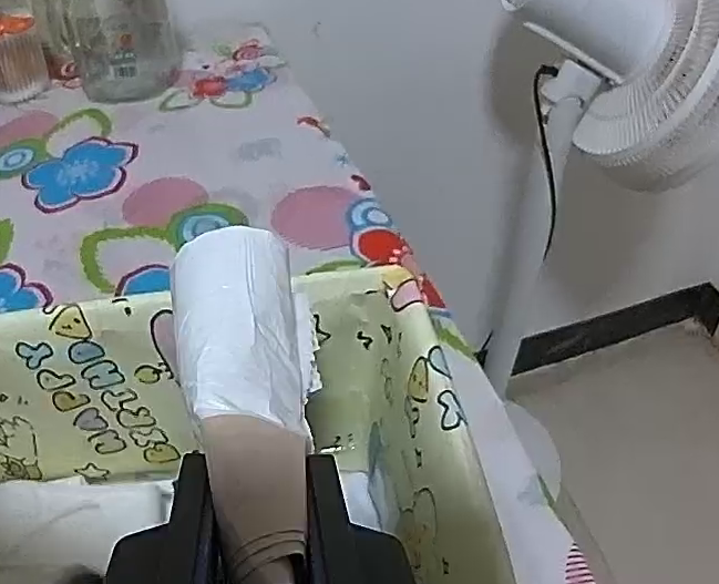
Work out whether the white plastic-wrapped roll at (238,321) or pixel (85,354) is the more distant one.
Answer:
pixel (85,354)
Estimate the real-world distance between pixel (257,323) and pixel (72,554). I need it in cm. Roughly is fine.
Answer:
12 cm
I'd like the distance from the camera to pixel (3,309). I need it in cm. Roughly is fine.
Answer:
33 cm
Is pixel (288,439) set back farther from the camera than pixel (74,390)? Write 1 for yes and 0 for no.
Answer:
0
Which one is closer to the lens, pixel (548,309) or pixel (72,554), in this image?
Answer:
pixel (72,554)
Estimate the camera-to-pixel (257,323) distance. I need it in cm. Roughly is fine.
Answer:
14 cm
